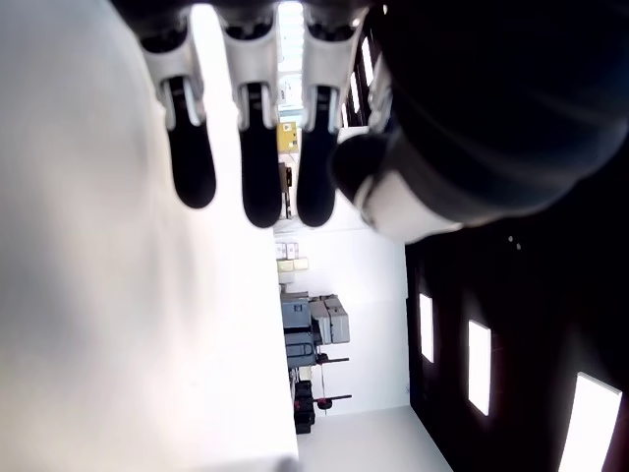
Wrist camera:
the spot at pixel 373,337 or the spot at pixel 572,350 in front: The spot at pixel 572,350.
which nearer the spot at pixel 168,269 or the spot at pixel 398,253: The spot at pixel 168,269.
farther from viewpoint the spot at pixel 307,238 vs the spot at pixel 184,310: The spot at pixel 307,238.
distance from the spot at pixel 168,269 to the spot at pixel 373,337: 3.86 m.
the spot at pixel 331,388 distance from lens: 3.91 m.
